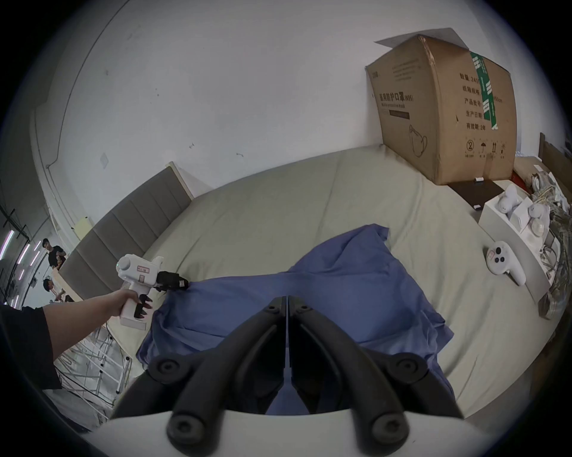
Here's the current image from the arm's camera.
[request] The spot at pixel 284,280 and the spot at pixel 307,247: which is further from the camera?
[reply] The spot at pixel 307,247.
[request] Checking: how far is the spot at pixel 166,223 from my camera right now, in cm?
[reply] 102.2 cm.
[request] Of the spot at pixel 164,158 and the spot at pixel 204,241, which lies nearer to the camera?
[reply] The spot at pixel 204,241.
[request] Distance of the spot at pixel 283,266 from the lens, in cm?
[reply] 38.2 cm.
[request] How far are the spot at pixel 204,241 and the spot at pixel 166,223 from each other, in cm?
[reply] 68.1 cm.
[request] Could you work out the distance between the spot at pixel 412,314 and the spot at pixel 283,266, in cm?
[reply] 28.1 cm.
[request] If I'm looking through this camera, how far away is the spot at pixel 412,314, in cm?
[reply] 19.1 cm.
